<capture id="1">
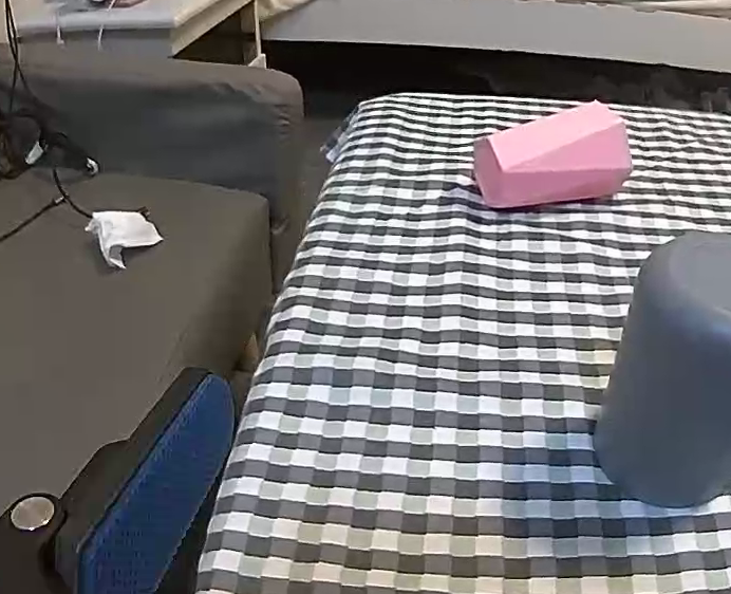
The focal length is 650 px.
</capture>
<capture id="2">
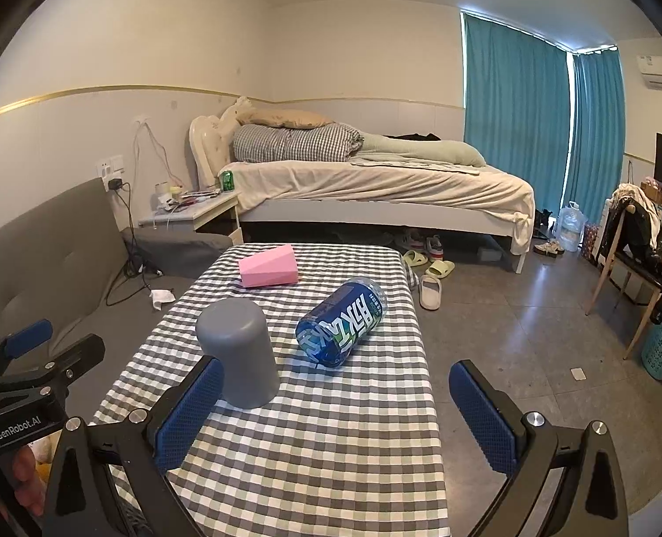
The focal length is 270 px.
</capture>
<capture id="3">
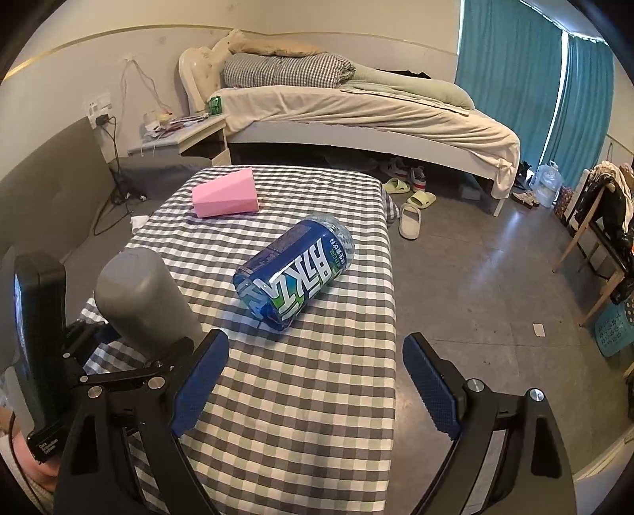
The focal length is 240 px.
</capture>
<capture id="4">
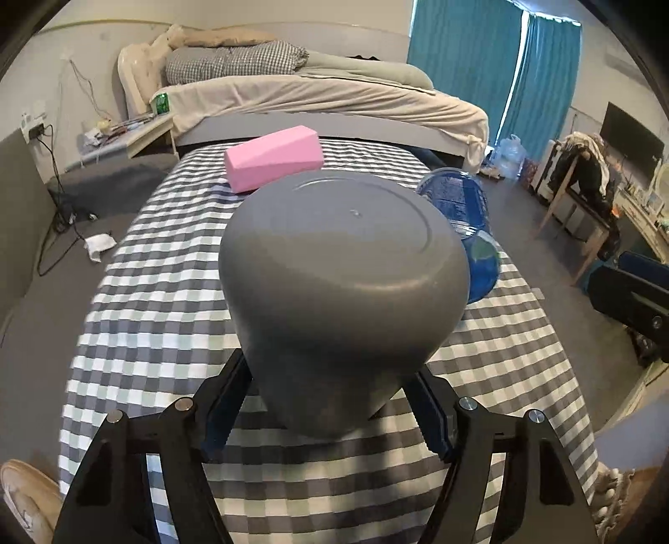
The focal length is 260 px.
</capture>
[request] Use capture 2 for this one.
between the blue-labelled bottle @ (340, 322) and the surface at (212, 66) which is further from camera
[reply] the surface at (212, 66)
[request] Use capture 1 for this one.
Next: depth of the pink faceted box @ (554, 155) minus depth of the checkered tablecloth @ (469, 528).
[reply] around 0.151 metres
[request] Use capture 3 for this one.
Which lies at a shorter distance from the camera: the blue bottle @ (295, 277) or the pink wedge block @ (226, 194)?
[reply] the blue bottle
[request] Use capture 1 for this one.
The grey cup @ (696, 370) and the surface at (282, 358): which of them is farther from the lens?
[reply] the surface at (282, 358)
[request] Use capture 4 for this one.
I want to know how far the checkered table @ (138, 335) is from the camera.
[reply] around 0.136 metres
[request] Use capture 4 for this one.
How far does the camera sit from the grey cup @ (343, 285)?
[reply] around 0.053 metres
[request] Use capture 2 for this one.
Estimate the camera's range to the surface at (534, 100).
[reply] around 2.041 metres
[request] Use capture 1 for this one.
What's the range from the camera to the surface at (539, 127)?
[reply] around 0.414 metres
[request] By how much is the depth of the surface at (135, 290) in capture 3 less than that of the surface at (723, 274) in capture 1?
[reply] 0.088 metres
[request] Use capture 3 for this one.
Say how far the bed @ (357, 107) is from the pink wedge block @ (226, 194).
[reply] around 1.155 metres
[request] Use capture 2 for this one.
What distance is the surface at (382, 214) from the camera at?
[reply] around 1.499 metres
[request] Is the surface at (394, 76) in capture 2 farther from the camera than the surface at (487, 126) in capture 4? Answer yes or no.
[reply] yes
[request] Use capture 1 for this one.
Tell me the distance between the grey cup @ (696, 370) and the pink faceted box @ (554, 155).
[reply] around 0.233 metres
